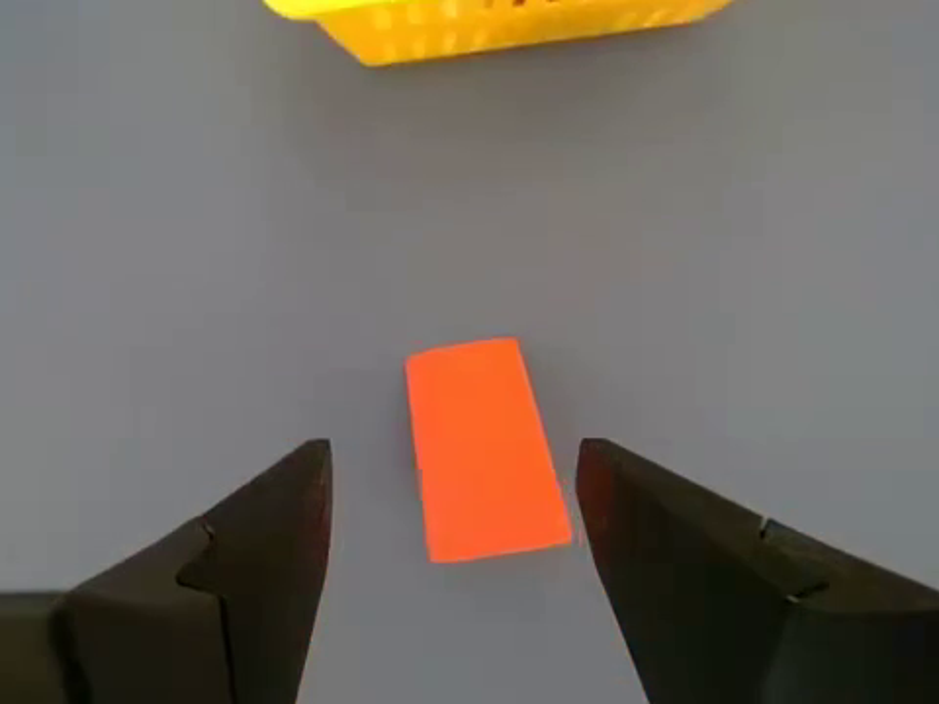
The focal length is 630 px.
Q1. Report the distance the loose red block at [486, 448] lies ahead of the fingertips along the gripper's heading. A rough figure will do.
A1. I'd say 0.03 metres.

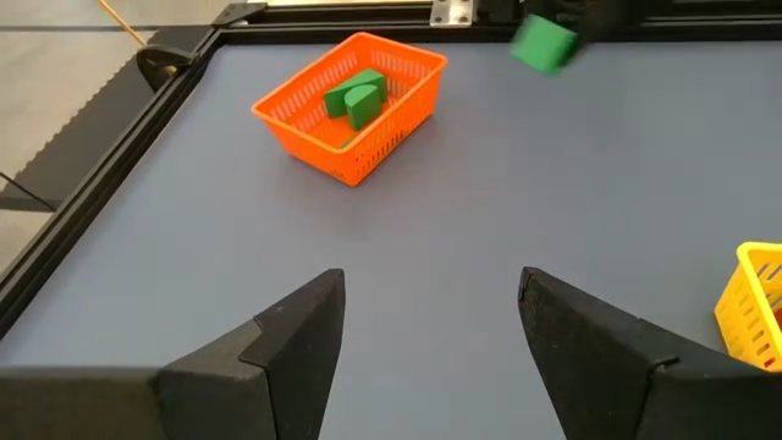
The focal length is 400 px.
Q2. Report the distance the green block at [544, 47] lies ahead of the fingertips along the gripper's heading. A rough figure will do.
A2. I'd say 0.21 metres.

